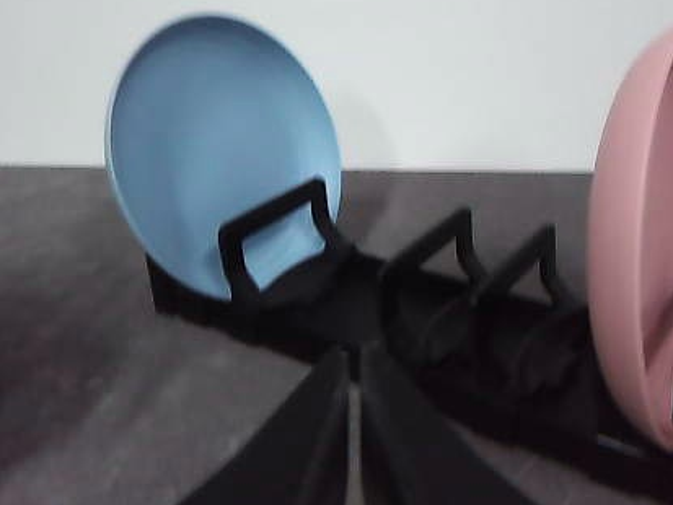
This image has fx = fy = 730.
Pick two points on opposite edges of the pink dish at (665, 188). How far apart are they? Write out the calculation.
Real size ≈ 17.5 cm
Opposite edges: (656, 441), (669, 29)
Apparent size = √((669 - 656)² + (441 - 29)²) = 412 px
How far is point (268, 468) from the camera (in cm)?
8.4
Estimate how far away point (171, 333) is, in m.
0.50
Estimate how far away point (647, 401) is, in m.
0.29
